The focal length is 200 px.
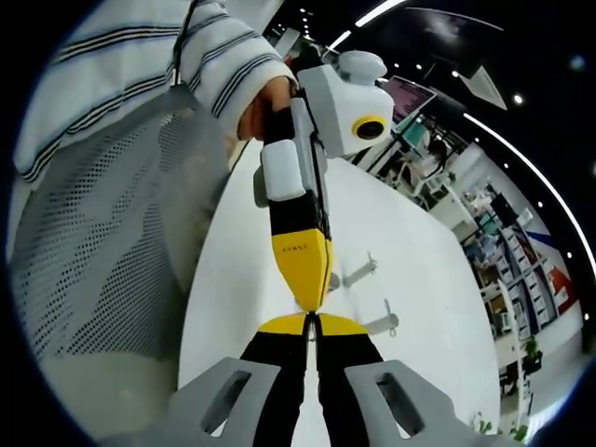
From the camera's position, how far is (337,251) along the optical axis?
12.92 inches

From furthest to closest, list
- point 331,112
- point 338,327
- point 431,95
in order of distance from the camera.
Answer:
point 431,95 > point 331,112 > point 338,327

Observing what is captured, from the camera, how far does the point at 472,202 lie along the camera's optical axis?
3.29 m

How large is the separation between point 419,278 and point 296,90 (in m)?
0.47

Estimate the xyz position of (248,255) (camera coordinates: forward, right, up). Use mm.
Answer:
(239, -75, -35)

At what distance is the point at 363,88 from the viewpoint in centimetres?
10.8

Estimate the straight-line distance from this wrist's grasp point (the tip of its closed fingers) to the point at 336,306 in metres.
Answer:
0.14

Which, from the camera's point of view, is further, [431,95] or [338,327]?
[431,95]

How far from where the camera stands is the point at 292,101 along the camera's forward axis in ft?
0.35

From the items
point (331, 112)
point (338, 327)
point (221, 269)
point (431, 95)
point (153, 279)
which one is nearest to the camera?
point (338, 327)

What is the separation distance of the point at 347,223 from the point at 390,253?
0.409 ft

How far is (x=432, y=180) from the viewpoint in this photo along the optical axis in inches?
122.30

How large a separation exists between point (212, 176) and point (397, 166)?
7.960 ft

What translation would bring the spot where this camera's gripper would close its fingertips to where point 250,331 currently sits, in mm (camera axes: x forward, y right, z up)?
(57, -64, -49)

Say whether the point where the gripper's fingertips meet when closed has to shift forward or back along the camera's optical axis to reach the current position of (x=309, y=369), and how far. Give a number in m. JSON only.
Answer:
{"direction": "forward", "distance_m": 0.057}

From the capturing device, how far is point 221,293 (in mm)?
191

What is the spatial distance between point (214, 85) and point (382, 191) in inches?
23.50

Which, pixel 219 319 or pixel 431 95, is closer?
pixel 219 319

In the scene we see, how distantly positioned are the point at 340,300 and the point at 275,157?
0.23m

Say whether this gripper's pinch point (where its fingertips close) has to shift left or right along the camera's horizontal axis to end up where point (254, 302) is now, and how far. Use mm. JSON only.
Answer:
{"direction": "left", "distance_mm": 64}

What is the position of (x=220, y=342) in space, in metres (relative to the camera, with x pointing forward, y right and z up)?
(0.159, -0.087, -0.114)

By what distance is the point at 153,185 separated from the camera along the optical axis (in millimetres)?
154

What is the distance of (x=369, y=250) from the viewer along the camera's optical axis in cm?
37.8

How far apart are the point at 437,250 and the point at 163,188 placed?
0.78 m

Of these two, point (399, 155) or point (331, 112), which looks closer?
point (331, 112)

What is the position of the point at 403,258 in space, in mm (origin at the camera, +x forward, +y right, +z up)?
(432, 231, -74)

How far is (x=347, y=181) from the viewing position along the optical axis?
0.53m
